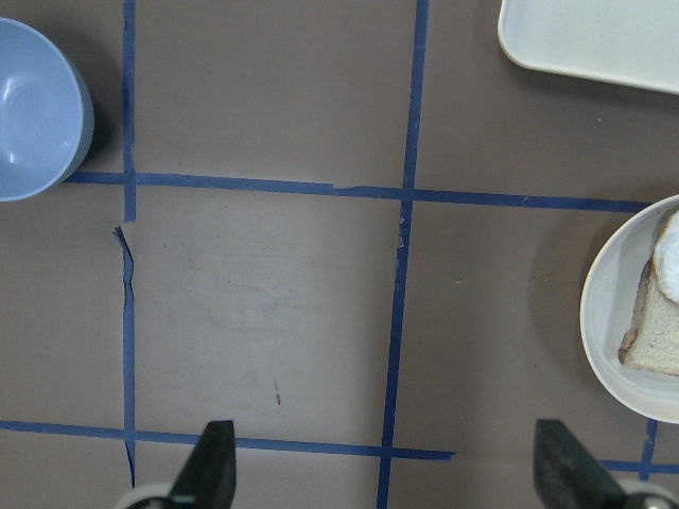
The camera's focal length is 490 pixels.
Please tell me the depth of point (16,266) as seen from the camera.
438 mm
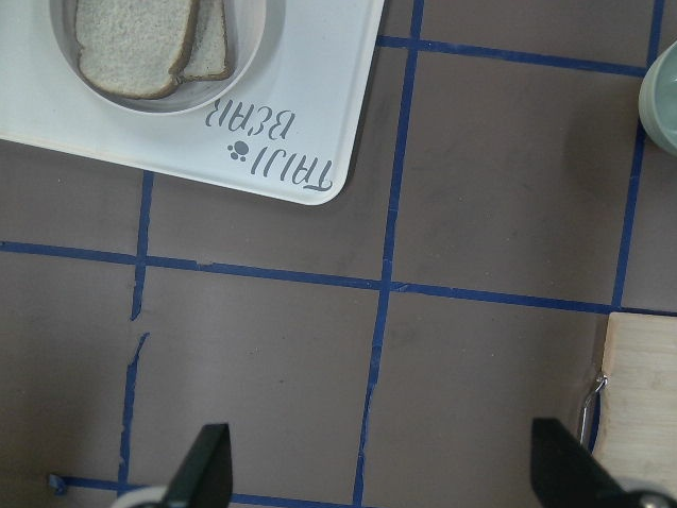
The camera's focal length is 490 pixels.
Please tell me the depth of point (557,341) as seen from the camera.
503 mm
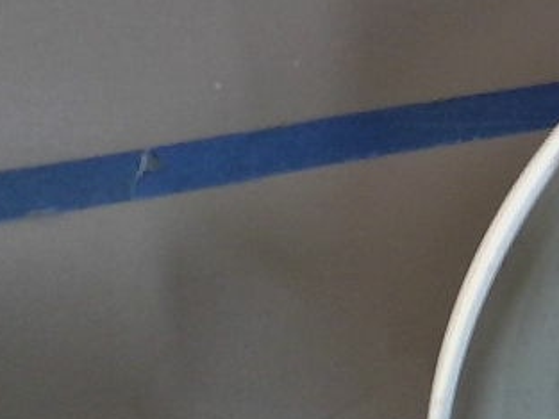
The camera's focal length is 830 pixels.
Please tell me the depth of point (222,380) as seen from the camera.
174 mm
